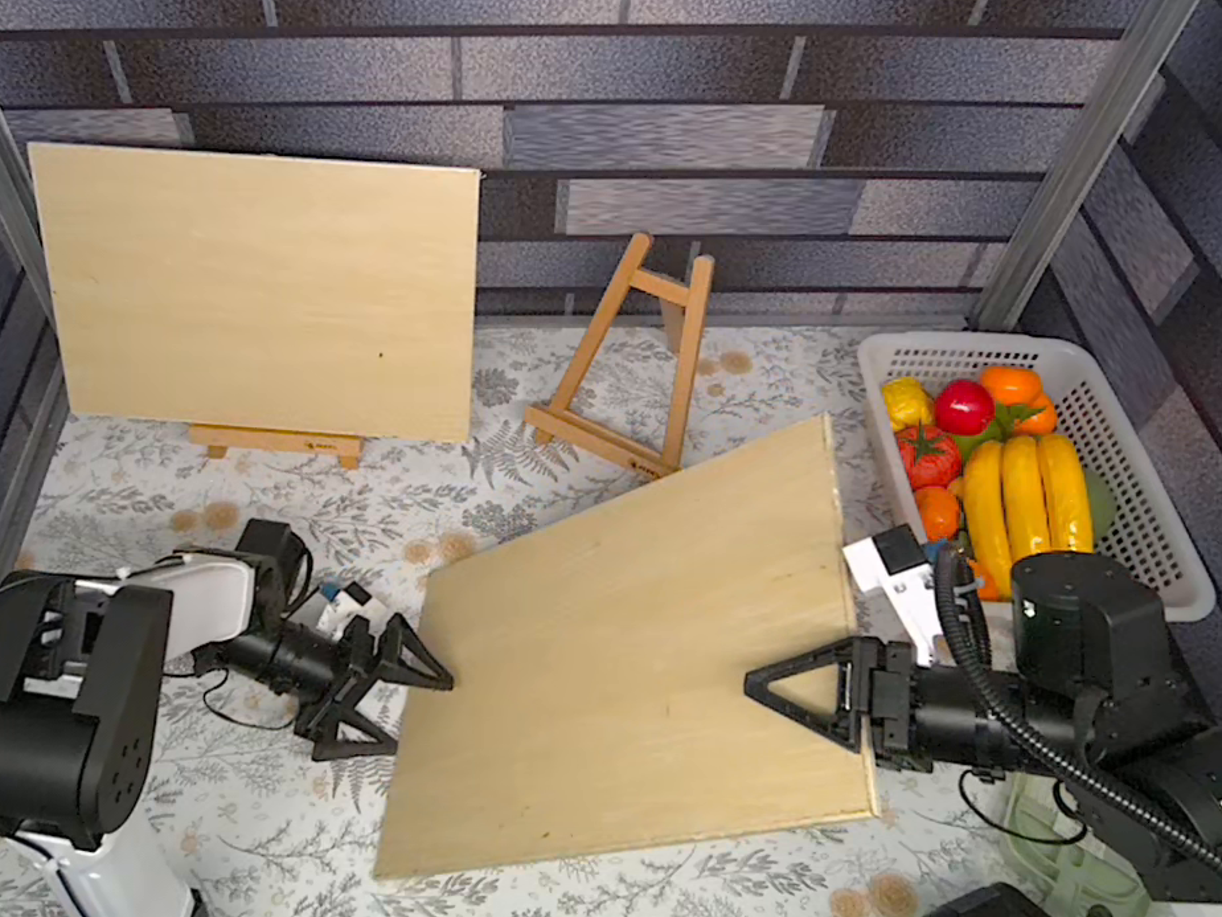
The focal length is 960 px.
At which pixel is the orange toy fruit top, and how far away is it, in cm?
(1018, 388), 103.6 cm
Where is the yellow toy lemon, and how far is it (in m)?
(907, 404), 1.050 m
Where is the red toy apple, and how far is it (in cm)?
(964, 408), 101.9 cm
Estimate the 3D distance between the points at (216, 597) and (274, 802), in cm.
29.6
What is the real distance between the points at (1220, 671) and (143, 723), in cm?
94.5
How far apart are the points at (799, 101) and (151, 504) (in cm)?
83.9
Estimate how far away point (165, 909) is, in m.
0.638
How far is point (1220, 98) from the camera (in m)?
0.889
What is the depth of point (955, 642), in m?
0.495
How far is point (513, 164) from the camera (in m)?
1.101
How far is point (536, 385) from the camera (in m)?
1.171
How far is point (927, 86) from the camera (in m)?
1.029
